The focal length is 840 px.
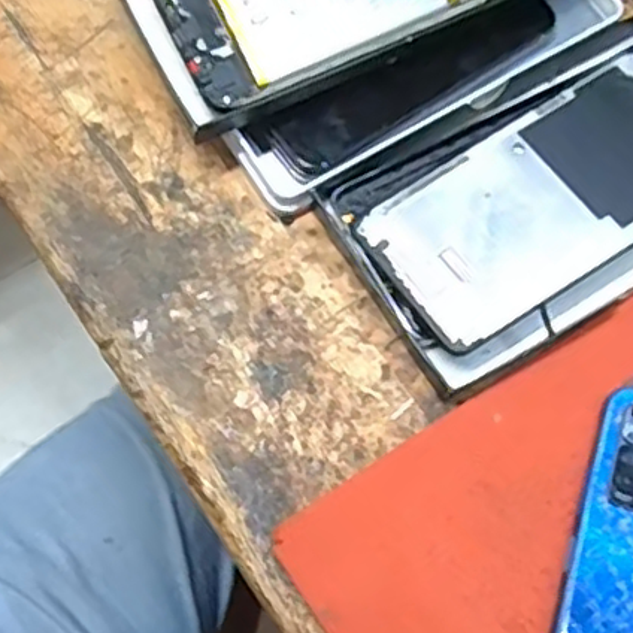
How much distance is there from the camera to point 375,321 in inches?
13.89

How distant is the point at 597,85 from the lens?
0.382 metres

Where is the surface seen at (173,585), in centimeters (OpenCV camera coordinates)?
(-9.2, 17.4, 52.3)

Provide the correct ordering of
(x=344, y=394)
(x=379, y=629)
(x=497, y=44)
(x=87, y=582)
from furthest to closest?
(x=87, y=582) > (x=497, y=44) > (x=344, y=394) > (x=379, y=629)

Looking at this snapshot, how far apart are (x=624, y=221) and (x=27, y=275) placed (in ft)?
2.896

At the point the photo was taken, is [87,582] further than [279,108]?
Yes

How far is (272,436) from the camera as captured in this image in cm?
33.1

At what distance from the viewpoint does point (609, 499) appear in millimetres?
318

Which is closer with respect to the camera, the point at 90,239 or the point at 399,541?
the point at 399,541

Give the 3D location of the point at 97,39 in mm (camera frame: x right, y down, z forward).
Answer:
(-100, -124, 390)

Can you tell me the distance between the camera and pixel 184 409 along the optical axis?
1.089ft

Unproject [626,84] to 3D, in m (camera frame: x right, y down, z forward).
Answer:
(0.130, -0.097, 0.382)

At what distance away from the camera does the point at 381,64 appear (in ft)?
1.231

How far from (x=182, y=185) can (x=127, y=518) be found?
24.8cm

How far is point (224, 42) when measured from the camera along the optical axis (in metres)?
0.353

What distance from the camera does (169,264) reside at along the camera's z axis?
35.4cm

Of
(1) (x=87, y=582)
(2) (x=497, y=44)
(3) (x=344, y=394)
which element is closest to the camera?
(3) (x=344, y=394)

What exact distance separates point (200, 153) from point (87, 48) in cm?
7.4

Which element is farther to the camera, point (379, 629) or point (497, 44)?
point (497, 44)

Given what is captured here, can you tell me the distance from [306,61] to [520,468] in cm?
18.4

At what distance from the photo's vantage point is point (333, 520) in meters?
0.314

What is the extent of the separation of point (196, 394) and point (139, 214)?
84 mm
